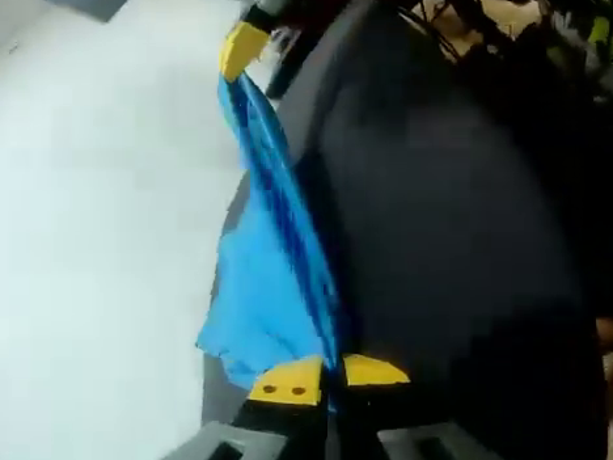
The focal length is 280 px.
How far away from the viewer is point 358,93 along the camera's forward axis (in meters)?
0.183

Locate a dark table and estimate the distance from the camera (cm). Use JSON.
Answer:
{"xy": [455, 258], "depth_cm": 8.2}

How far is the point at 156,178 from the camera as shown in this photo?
77.2cm

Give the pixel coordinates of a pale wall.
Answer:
(63,258)

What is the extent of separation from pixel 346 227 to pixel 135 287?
0.662 meters

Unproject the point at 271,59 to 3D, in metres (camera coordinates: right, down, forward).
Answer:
(-0.224, -1.002, 1.413)

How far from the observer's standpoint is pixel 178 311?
63.4 cm

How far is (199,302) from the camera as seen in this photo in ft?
2.211

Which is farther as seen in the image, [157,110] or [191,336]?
[157,110]

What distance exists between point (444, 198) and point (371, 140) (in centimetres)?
7.1

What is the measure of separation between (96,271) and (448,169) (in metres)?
0.771

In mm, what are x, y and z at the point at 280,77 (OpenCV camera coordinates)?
(-136, -731, 1197)

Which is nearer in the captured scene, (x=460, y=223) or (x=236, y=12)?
(x=460, y=223)

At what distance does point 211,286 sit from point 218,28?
1614 millimetres

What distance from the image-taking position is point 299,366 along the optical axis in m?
0.104

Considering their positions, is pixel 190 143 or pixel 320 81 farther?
pixel 190 143

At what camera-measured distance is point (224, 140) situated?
983mm

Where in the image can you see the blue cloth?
(275, 261)

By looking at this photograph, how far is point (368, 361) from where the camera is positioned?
0.330 feet

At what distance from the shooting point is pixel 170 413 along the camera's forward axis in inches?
19.42
